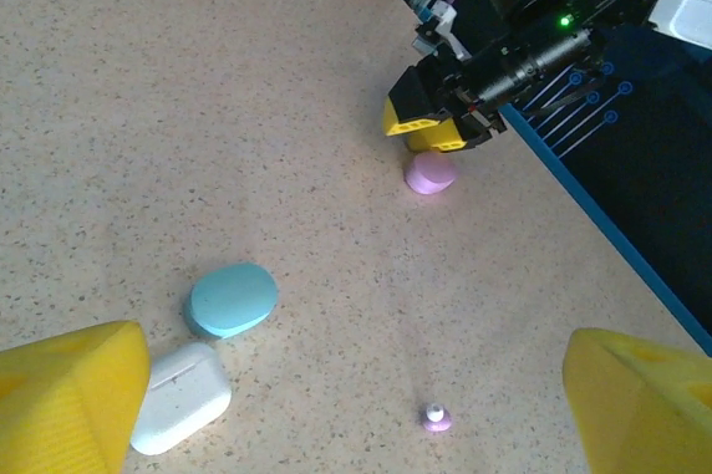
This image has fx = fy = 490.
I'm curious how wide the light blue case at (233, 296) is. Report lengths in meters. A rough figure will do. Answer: 0.04 meters
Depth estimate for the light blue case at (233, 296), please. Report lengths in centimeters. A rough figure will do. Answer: 31 centimeters
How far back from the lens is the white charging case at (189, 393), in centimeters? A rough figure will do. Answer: 26 centimeters
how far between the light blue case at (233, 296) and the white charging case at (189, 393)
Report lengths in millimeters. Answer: 62 millimeters
